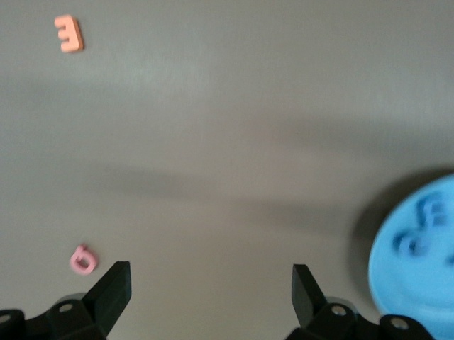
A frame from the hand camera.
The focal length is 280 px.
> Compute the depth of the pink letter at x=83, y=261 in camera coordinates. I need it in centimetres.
35.2 centimetres.
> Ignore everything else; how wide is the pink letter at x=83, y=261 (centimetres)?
3.1 centimetres.
